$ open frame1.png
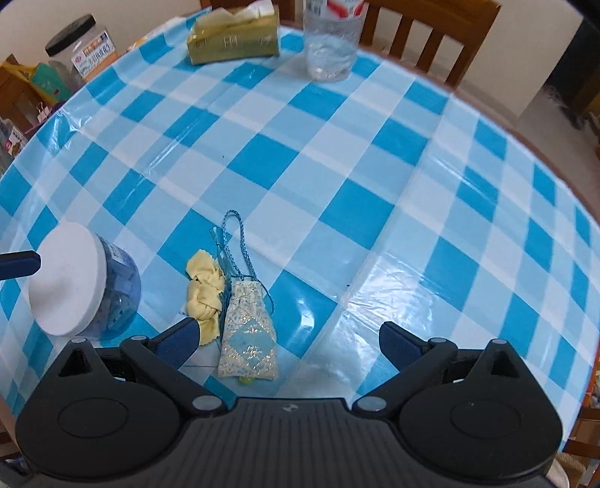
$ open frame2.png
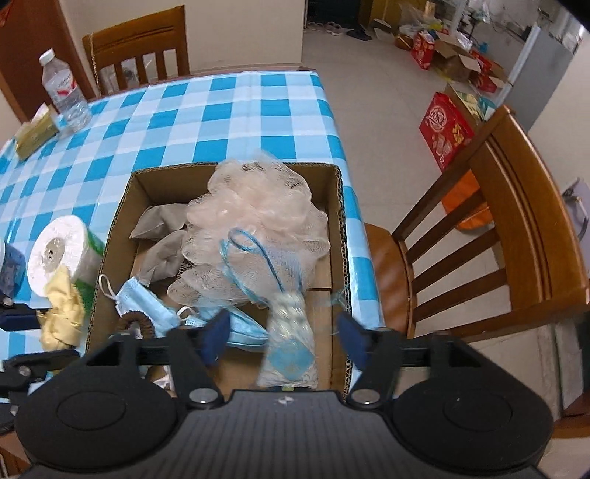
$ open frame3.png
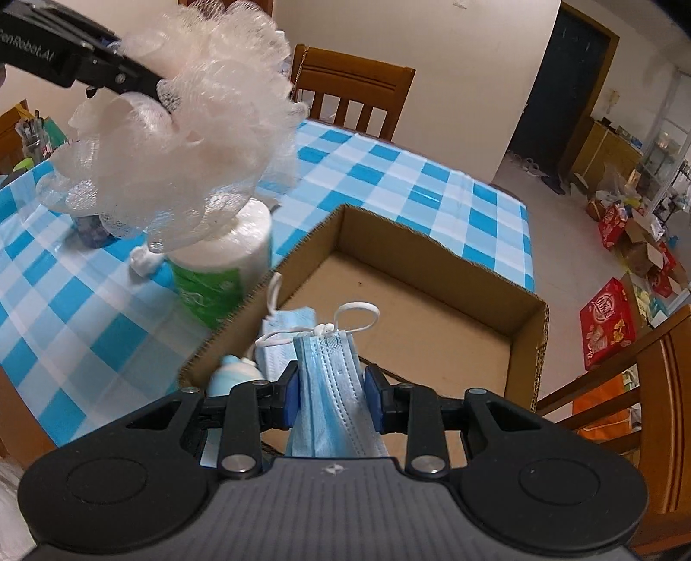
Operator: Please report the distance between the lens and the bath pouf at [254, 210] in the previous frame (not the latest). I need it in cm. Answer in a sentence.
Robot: The bath pouf at [254, 210] in the previous frame (not the latest) sits about 22.1 cm away.
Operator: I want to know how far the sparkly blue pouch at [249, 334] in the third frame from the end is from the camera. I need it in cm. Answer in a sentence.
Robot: The camera is 20.6 cm from the sparkly blue pouch at [249, 334] in the third frame from the end.
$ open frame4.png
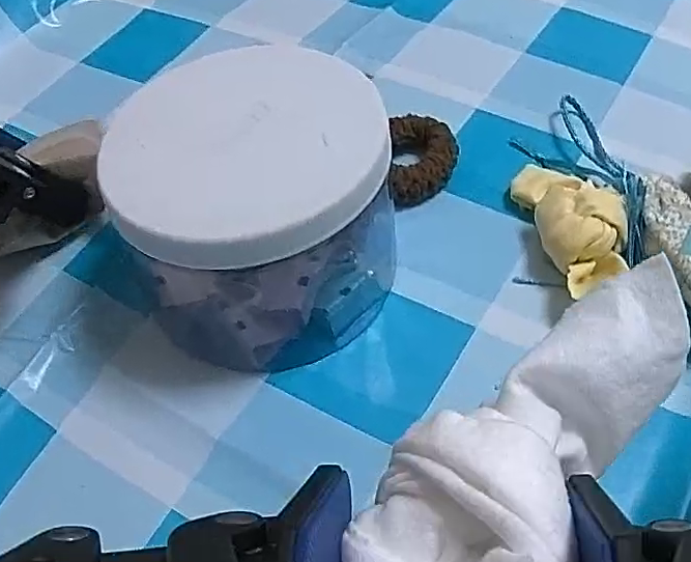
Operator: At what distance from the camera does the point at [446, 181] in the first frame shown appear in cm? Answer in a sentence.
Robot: It's roughly 27.3 cm from the lens.
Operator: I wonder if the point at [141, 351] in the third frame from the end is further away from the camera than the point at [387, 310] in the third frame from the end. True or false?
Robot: False
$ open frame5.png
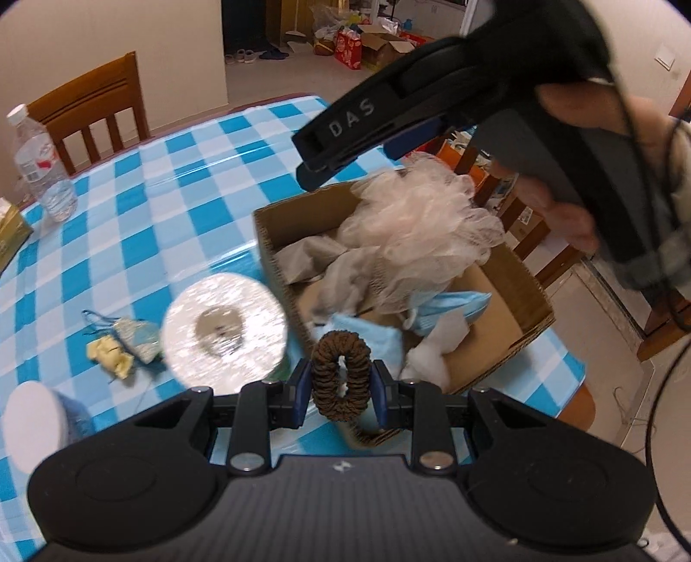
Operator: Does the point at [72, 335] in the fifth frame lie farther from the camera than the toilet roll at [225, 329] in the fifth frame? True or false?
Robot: True
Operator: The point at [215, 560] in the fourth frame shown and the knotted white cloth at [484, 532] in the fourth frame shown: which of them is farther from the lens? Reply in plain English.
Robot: Probably the knotted white cloth at [484, 532] in the fourth frame shown.
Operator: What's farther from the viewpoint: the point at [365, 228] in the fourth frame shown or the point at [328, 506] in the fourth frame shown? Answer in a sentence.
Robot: The point at [365, 228] in the fourth frame shown, it's more distant.
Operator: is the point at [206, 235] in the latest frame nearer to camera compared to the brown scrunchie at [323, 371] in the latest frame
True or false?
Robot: False
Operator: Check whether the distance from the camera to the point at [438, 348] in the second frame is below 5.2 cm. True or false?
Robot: False
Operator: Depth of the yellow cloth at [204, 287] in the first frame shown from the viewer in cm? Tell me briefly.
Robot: Estimated at 22.0 cm.
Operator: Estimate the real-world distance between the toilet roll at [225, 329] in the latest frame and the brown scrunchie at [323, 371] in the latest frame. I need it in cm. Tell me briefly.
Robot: Estimated: 11.8 cm.
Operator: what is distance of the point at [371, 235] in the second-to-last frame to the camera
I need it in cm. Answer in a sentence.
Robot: It's roughly 25.8 cm from the lens.
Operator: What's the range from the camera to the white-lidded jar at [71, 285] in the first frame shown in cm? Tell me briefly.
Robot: Depth: 17.3 cm.
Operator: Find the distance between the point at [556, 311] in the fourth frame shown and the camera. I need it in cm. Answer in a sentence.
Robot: Its depth is about 28.4 cm.
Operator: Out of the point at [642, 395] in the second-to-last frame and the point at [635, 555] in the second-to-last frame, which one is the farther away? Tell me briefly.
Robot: The point at [642, 395] in the second-to-last frame, by depth.
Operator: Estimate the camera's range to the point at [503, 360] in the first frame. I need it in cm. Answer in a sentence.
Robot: It's 7.0 cm away.
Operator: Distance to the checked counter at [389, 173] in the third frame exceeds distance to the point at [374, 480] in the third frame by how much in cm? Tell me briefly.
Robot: About 51.1 cm further away.
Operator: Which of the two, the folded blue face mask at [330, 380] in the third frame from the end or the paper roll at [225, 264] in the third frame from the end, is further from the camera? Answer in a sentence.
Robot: That would be the paper roll.
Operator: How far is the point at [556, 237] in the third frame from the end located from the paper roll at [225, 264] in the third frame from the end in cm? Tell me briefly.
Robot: roughly 254.4 cm
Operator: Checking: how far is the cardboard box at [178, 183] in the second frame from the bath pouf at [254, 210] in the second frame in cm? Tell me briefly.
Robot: 15.9 cm or so.
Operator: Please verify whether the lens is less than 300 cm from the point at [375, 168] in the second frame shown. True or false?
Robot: True
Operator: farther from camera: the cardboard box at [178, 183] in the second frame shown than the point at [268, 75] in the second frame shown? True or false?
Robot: False
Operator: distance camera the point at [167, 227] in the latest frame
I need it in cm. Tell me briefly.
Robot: Looks like 40.2 cm.
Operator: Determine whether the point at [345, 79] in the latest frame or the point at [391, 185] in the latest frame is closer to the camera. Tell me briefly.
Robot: Should be the point at [391, 185] in the latest frame.
